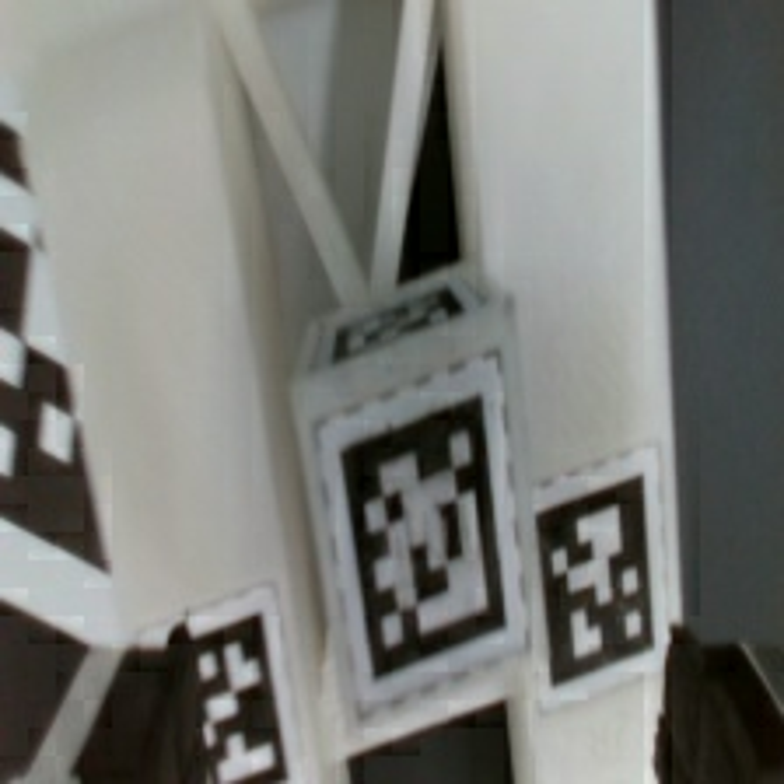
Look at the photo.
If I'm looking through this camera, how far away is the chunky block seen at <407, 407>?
It's 76 mm away.
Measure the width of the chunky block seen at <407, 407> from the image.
Just about 29 mm.
